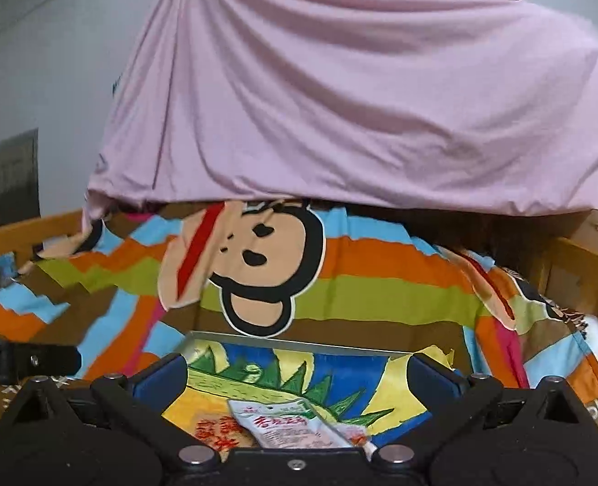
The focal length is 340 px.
For the cracker pack at x=213, y=431 versus the tray at x=293, y=346, the deeper object is the tray.
The direct distance between the cracker pack at x=213, y=431 and the tray at x=293, y=346 works out to 16.2 cm.
The depth of the point at x=88, y=210 is 74.9 cm.
Along the camera's viewing axis, the point at x=41, y=271 is 51.0 cm out.
The point at x=414, y=3 appears at a camera distance of 57.3 cm.
The camera sees the pouch at x=288, y=427 at a depth of 27.8 cm.
The camera sees the point at x=71, y=477 at a depth of 3.7 cm.
